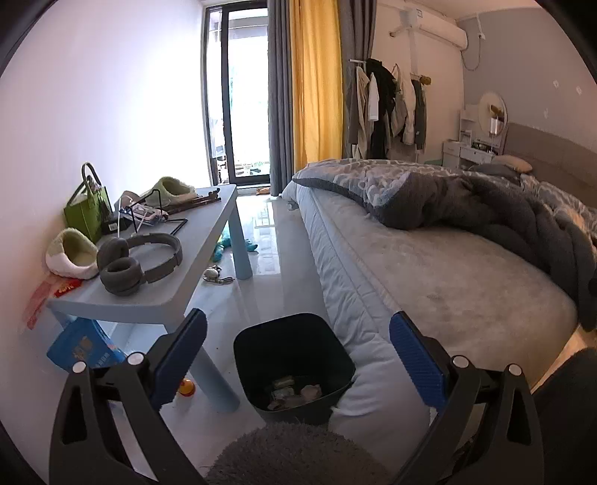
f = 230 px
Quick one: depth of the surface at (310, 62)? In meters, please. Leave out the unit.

1.517

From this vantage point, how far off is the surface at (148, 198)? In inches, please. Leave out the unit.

27.1

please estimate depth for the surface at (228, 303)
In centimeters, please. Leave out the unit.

95.7

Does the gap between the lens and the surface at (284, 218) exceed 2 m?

no

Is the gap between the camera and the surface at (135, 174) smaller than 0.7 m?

no

